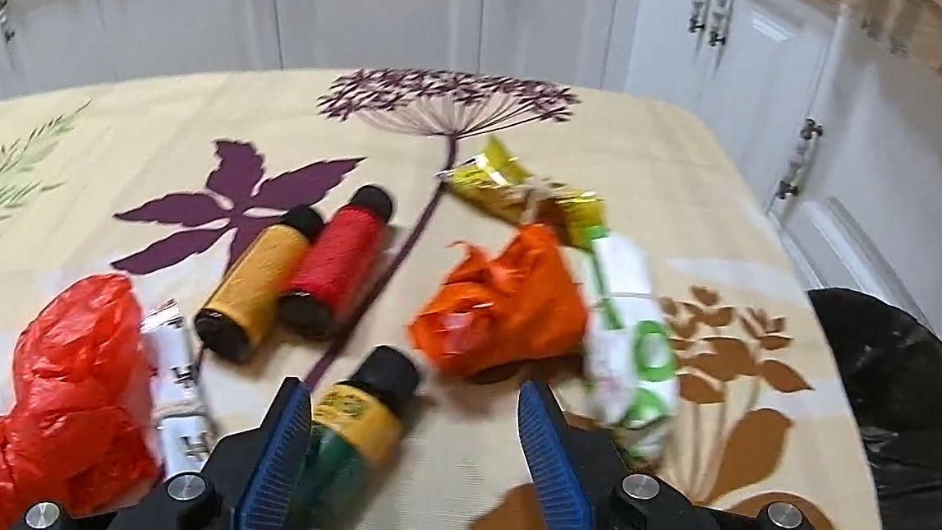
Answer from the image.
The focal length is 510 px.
Would rotating the camera to the right push the white-green wrapper further from the centre of view?
no
Pushing the white-green wrapper from its right side in the image, would it travel toward the middle or the edge of the photo?
the middle
